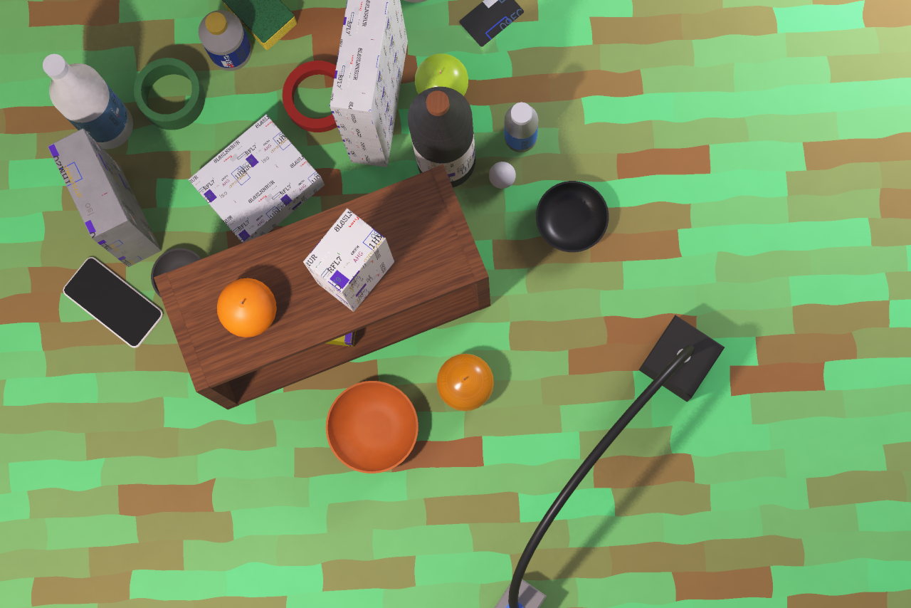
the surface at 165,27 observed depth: 8.2 ft
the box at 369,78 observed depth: 7.1 ft
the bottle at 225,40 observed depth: 7.8 ft
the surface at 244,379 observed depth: 7.9 ft
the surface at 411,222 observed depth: 7.2 ft
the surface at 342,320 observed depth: 7.1 ft
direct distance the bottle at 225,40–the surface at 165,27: 0.5 ft
